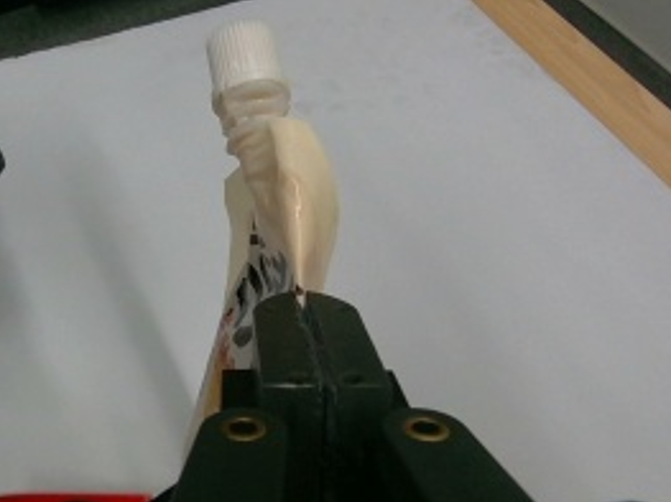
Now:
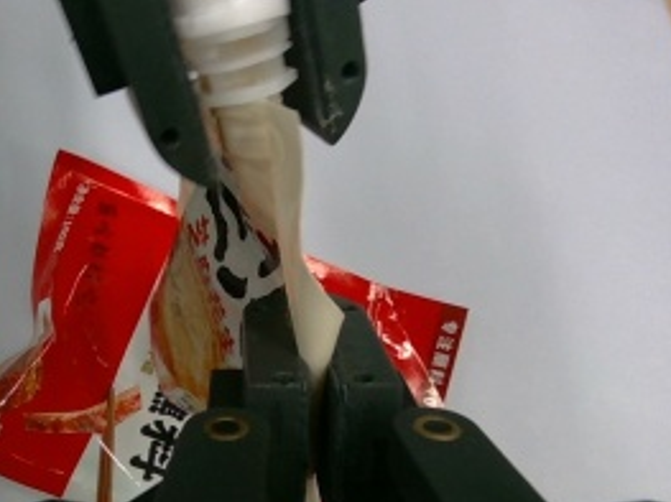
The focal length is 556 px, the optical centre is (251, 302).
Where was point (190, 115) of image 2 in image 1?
moved
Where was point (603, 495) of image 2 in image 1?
out of view
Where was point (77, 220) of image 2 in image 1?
out of view
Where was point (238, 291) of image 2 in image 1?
moved
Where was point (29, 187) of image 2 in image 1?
out of view
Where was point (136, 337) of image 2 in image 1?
out of view
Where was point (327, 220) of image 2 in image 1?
hidden
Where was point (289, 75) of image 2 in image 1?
moved
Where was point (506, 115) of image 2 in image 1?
[454, 243]
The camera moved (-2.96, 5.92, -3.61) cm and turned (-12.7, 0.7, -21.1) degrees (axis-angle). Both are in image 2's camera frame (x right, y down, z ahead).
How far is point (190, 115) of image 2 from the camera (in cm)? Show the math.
Match in image 1: it moved, so can't triangulate
Estimated depth: about 8.4 cm
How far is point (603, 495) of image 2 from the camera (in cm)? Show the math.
Match in image 1: out of view, so can't triangulate
Estimated depth: about 30.1 cm
